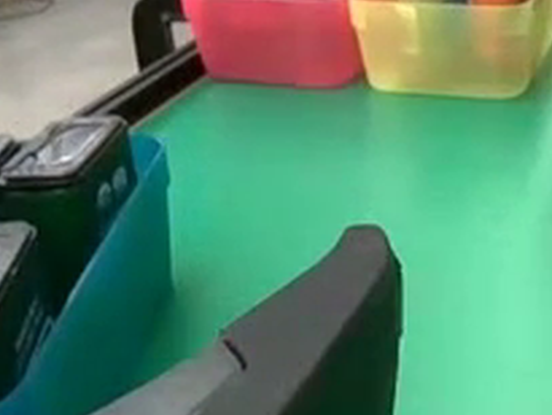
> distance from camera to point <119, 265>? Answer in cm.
About 36 centimeters.
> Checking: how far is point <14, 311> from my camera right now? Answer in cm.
About 31 centimeters.
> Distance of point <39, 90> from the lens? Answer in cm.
About 284 centimeters.
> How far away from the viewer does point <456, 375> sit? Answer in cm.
About 32 centimeters.
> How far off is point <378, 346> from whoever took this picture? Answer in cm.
About 9 centimeters.
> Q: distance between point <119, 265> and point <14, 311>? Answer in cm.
About 5 centimeters.
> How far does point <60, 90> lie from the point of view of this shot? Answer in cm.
About 281 centimeters.
